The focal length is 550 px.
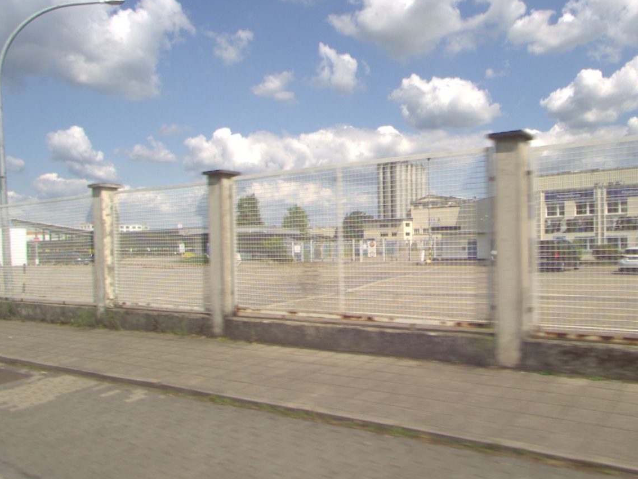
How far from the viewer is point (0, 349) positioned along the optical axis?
8854mm

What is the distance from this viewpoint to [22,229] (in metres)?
14.5

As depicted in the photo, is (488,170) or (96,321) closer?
(488,170)

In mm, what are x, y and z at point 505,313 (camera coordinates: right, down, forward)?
(1957, 743, 5573)

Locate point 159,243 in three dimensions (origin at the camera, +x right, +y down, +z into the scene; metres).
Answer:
(-2.57, 0.06, 9.44)

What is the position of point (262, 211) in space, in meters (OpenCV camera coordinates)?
(-0.78, -0.37, 7.98)

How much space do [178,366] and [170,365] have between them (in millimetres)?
171

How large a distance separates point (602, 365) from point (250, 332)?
186 inches

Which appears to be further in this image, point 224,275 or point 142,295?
point 142,295

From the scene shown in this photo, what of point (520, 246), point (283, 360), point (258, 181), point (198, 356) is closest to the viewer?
point (520, 246)

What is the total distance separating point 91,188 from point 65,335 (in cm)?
250

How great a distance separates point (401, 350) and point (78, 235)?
7.09 metres

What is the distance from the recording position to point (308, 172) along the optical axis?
24.3 feet

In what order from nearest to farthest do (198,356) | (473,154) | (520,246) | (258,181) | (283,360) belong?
(520,246) → (473,154) → (283,360) → (198,356) → (258,181)

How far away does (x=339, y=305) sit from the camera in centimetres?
706

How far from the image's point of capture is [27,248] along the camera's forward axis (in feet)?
47.6

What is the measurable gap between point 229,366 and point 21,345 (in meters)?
4.12

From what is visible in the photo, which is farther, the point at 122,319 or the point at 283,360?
the point at 122,319

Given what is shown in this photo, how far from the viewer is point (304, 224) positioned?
738cm

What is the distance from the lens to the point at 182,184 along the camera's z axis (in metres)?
9.03

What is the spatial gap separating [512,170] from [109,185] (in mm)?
7296

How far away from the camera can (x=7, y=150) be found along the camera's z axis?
14258 mm

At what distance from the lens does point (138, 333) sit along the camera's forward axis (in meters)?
9.35
